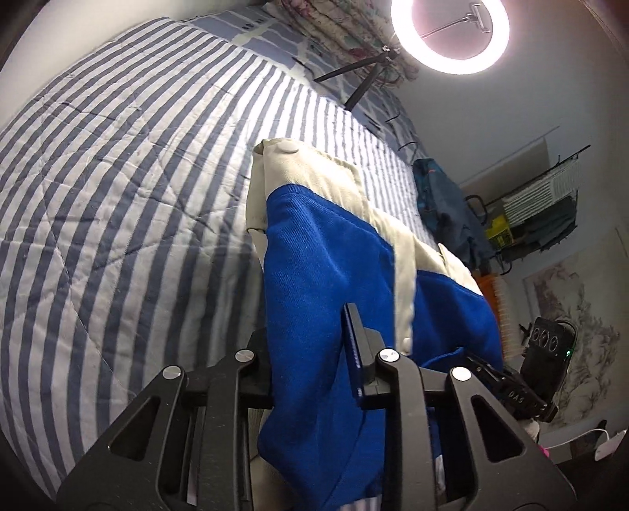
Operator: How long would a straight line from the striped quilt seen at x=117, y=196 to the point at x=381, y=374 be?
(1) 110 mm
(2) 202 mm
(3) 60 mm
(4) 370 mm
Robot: 2
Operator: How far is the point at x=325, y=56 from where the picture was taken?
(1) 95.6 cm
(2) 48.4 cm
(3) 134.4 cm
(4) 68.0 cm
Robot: 4
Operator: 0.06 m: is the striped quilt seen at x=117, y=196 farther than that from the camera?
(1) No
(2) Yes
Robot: 2
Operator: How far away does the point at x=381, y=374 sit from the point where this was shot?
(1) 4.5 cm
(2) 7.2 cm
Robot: 2
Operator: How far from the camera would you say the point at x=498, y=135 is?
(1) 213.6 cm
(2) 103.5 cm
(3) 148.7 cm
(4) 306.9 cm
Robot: 3
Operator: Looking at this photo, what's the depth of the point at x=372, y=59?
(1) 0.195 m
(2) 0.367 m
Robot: 2
